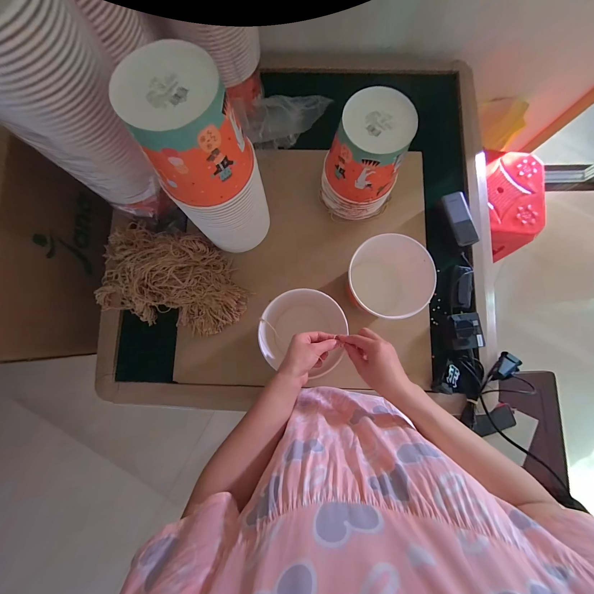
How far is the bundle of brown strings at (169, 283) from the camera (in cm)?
57.8
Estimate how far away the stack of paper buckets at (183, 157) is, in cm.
44.4
